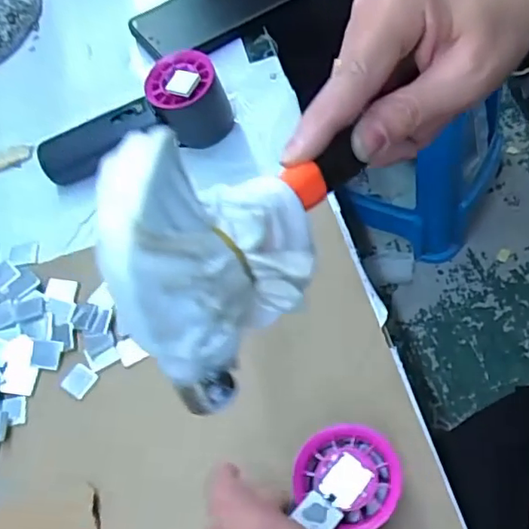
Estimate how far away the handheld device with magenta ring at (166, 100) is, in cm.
46.9
